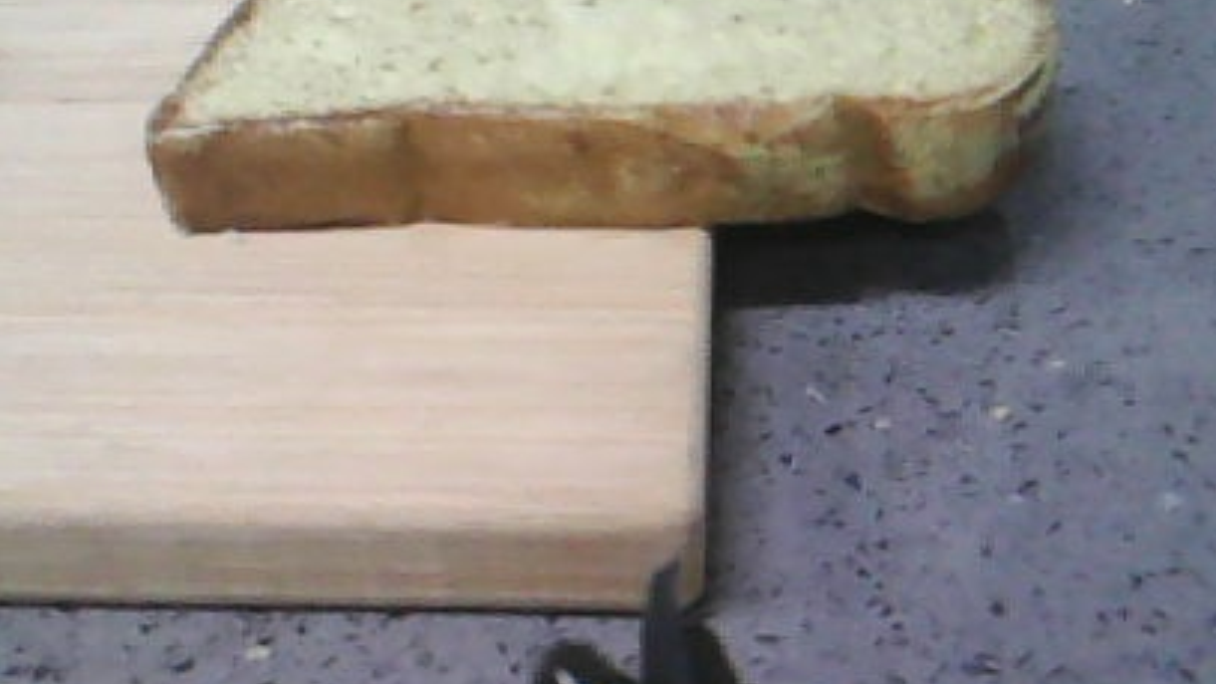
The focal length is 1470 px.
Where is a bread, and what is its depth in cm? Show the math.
Pixel: (658, 46)
Opposite edges: (203, 49), (1055, 43)
Span in pixels = sqrt((1055 - 203)^2 + (49 - 43)^2) = 852 px
Physical span: about 14.1 cm
Depth = focal length * physical span / span in pixels = 1470 * 14.1 / 852 = 24.3 cm
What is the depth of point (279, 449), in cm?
19.1
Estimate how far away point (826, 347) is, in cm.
23.1
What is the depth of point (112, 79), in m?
0.28
